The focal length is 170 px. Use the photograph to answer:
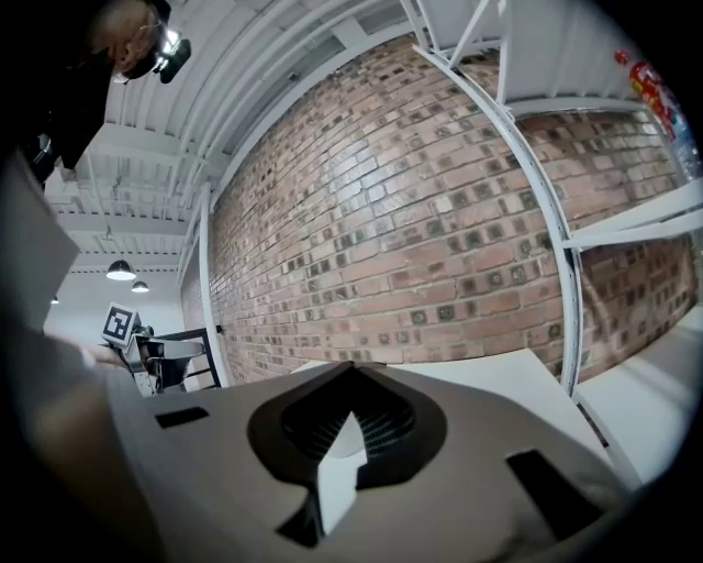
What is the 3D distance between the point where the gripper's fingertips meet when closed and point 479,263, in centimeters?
45.3

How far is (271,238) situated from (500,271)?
100.0 cm

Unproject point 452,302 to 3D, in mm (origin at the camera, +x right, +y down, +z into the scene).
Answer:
(279, 69, 423)

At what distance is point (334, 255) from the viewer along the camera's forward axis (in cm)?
63.0

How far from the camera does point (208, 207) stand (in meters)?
1.358

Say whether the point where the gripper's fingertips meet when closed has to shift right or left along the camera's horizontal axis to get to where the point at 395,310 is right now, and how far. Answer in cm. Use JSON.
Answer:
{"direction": "right", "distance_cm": 14.3}

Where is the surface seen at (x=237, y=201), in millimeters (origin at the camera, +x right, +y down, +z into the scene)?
(-959, -641, 1150)

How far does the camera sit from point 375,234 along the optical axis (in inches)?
21.22

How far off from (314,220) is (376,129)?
451 mm

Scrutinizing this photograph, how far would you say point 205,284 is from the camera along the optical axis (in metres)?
1.283

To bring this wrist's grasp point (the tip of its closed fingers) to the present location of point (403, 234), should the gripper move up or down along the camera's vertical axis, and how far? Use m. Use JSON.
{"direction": "up", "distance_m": 0.188}

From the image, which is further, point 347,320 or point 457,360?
point 347,320

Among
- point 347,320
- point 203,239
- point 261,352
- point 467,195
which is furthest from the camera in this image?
point 203,239

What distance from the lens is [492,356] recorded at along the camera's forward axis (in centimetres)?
35.4

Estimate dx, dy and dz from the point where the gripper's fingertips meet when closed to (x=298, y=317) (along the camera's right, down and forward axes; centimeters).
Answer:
(-25.1, 13.0, 64.5)

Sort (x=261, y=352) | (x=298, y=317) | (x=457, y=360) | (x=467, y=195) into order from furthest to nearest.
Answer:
1. (x=261, y=352)
2. (x=298, y=317)
3. (x=457, y=360)
4. (x=467, y=195)

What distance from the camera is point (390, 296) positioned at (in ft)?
1.698

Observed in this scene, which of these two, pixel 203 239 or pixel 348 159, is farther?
pixel 203 239

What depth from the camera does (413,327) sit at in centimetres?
48.1

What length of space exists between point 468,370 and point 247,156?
1925 mm

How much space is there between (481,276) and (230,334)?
6.029ft

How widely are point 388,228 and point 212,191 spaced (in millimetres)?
2218

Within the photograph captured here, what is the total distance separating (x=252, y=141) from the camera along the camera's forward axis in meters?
1.057

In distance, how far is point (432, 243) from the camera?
1.465ft

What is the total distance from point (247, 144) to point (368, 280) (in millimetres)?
1653

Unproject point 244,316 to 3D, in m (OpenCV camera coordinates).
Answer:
(-0.802, 0.279, 1.086)
